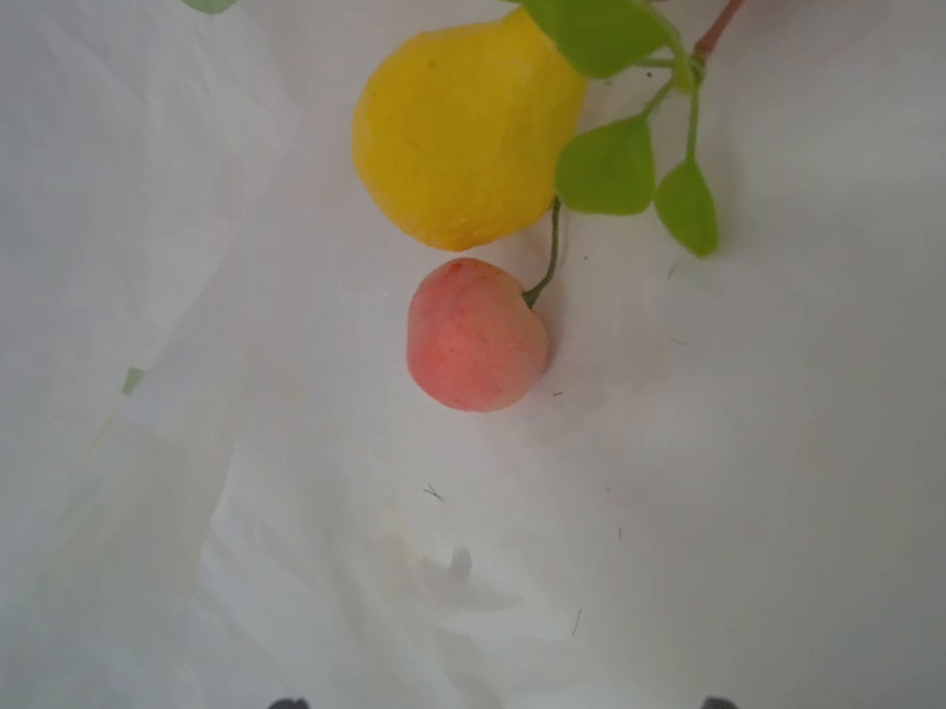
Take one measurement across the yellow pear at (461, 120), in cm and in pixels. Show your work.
True size ≈ 5.1 cm
Edges: (398, 49), (544, 212)
Apparent size = √((544 - 398)² + (212 - 49)²) = 219 px
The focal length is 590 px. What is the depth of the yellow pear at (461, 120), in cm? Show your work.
Depth = focal length × true size / apparent size = 590 × 5.1 / 219 = 13.7 cm
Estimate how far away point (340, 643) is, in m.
0.22
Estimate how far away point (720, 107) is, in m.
0.13
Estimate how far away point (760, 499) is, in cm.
12.0
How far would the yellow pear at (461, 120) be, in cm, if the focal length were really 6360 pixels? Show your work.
Depth = focal length × true size / apparent size = 6360 × 5.1 / 219 = 148.1 cm
